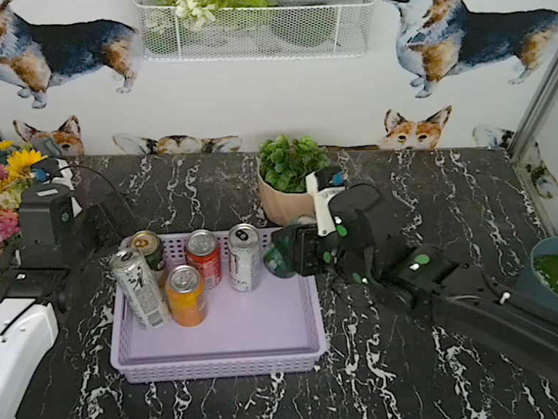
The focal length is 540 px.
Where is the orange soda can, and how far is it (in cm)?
(186, 292), 89.5 cm
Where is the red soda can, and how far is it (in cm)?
(202, 251), 94.3 cm
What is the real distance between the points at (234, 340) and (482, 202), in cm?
60.8
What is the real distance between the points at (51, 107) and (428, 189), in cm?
83.6
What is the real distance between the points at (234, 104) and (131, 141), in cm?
25.2
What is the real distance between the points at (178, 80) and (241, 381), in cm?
61.1
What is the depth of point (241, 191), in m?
1.177
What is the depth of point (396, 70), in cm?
111.5
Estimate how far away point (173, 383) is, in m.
0.902
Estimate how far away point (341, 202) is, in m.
0.641
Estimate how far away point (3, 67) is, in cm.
108.8
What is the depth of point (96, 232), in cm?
75.3
